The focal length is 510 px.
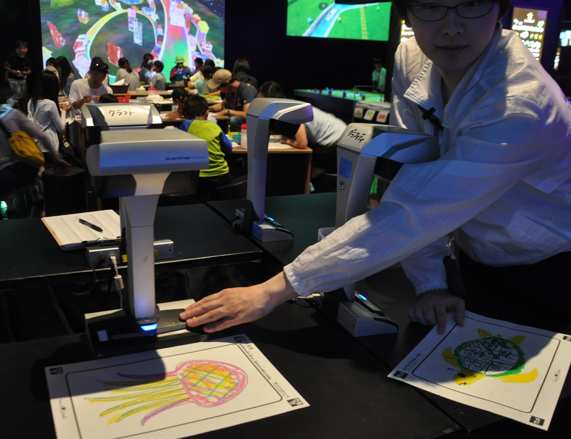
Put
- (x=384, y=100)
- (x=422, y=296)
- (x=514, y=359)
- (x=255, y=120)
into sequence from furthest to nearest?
(x=384, y=100) → (x=255, y=120) → (x=422, y=296) → (x=514, y=359)

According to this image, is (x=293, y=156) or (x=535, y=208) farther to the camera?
(x=293, y=156)

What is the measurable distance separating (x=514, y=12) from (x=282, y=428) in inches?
225

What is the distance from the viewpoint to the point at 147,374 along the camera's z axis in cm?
82

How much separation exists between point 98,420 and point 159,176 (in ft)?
1.17

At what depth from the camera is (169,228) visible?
154 centimetres

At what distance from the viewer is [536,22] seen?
213 inches

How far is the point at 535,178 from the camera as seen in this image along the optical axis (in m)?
0.96

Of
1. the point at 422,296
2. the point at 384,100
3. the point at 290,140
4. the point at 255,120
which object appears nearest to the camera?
the point at 422,296

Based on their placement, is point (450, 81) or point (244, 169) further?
point (244, 169)

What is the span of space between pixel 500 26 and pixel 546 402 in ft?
2.27

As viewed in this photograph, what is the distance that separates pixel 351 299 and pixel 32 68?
1016cm

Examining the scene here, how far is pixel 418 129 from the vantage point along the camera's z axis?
1.20 m

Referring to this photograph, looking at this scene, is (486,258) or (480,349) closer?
(480,349)

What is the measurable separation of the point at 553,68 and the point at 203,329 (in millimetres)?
6126

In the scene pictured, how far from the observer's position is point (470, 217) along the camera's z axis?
2.95 ft

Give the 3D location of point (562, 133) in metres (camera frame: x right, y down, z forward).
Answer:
(0.50, -0.15, 0.92)

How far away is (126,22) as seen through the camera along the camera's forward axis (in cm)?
1012

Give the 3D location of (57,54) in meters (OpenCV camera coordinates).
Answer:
(-4.32, -3.13, 9.77)

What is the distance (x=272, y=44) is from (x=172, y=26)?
2.65 meters

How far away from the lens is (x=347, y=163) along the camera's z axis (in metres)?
0.97

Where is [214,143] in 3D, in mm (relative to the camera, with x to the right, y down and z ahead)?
(-506, -541, 3658)

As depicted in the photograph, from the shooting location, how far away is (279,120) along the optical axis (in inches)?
54.0
